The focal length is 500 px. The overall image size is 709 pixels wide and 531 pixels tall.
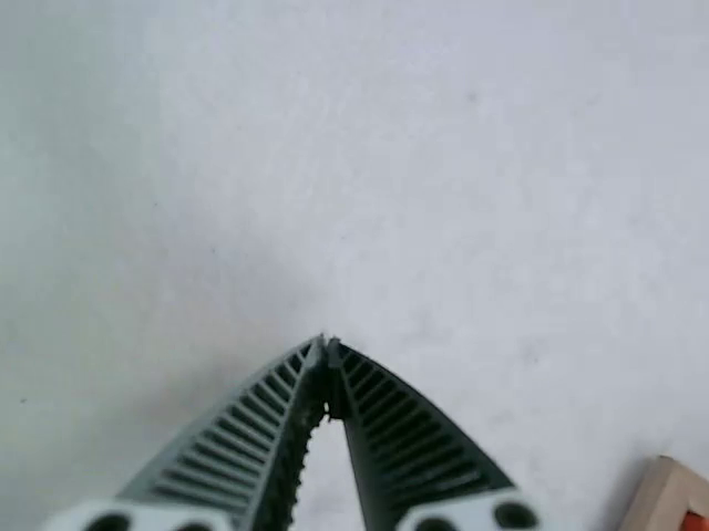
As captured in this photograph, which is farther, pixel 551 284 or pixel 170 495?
pixel 551 284

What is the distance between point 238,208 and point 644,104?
0.144m

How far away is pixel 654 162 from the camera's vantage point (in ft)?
0.561

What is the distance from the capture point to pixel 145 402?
14.0 centimetres

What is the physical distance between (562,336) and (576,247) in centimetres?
3.0

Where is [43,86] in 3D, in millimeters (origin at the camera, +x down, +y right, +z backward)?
(-55, -96, -155)

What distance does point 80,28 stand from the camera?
159mm

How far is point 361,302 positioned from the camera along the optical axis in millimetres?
152

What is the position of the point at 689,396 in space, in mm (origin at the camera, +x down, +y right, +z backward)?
(41, 105, -157)

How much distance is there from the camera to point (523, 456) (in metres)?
0.148

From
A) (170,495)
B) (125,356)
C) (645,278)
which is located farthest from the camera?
(645,278)

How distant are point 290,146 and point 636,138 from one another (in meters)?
0.118

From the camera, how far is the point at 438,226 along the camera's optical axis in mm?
159

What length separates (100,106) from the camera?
0.155 m

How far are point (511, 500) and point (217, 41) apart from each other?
15.5 cm

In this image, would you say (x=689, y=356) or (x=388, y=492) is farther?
(x=689, y=356)

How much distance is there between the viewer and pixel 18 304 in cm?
14.2

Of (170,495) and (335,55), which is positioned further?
(335,55)

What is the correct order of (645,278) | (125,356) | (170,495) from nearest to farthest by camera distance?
(170,495), (125,356), (645,278)

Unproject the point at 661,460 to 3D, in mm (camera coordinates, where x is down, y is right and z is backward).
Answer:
(58, 90, -147)

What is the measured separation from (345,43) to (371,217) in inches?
2.38

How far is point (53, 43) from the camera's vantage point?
0.517ft
